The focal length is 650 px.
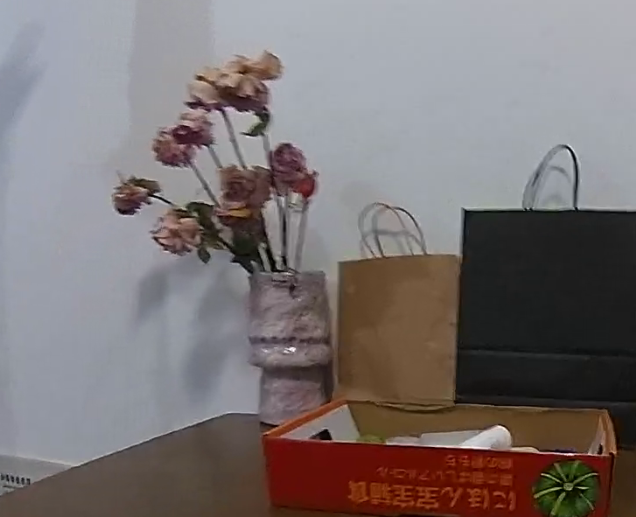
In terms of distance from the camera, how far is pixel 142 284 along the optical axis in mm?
1263

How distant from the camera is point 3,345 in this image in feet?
4.76

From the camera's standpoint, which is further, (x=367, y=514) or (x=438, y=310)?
(x=438, y=310)

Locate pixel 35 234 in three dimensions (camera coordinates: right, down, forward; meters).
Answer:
(-0.651, -0.084, 1.409)

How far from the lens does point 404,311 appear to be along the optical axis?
3.172 ft

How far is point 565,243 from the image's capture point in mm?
831

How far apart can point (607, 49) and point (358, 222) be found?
490 millimetres

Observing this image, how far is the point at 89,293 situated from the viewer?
132.6 cm

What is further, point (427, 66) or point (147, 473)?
point (427, 66)

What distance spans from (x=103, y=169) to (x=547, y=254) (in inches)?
36.15

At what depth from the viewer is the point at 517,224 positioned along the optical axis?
0.86 m

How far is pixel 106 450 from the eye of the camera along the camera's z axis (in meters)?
1.30

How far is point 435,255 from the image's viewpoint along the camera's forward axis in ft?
3.15

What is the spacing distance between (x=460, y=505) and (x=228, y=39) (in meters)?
0.98

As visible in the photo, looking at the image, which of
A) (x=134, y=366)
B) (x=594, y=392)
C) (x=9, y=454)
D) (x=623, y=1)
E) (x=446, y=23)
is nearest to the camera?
(x=594, y=392)

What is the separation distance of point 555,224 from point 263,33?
0.66 metres

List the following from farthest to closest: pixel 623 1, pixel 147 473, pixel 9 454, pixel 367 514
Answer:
pixel 9 454, pixel 623 1, pixel 147 473, pixel 367 514

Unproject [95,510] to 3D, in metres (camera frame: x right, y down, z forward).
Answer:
(-0.234, 0.240, 0.600)

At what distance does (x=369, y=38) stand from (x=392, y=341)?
523 mm

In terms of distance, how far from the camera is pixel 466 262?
2.921 feet

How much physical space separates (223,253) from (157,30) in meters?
0.52

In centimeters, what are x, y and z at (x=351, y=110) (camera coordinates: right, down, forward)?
(5.0, -25.2, 108.8)

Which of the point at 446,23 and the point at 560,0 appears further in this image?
the point at 446,23
